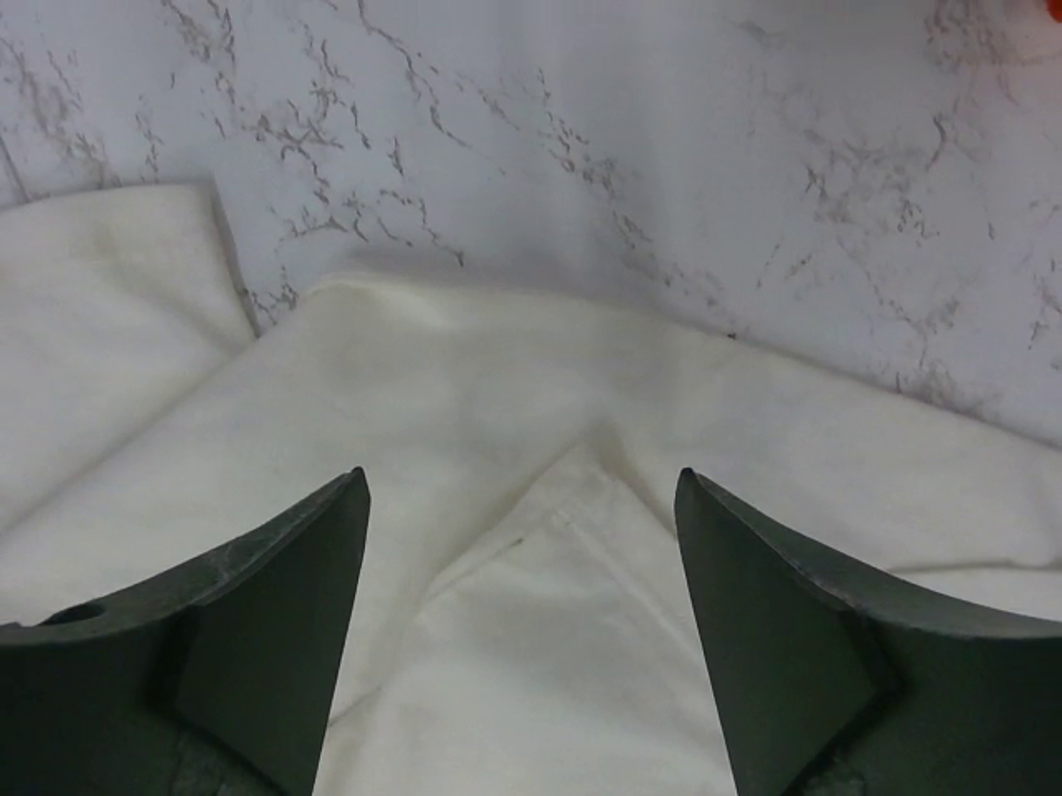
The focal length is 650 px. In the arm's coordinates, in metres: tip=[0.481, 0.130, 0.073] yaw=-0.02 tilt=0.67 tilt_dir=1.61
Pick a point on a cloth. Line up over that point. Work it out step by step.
Cloth: pixel (521, 427)
Going straight down, the gripper lands at: (530, 428)
Gap right in the picture ≈ -0.003 m
Gap up in the picture ≈ 0.000 m
Picture right, in the arm's axes = (cos(yaw), sin(yaw)) = (cos(-0.02), sin(-0.02)) = (1.000, -0.020)
Picture up, in the arm's axes = (-sin(yaw), cos(yaw)) = (0.020, 1.000)
Move = gap right * picture right + gap up * picture up = -0.003 * (1.000, -0.020) + 0.000 * (0.020, 1.000) = (-0.003, 0.000) m
New position = tip + move = (0.481, 0.130) + (-0.003, 0.000) = (0.478, 0.130) m
Length of the move = sqrt((-0.003)^2 + 0.000^2) = 0.003 m
Already lined up (within 0.02 m)? 0.003 < 0.02, so yes
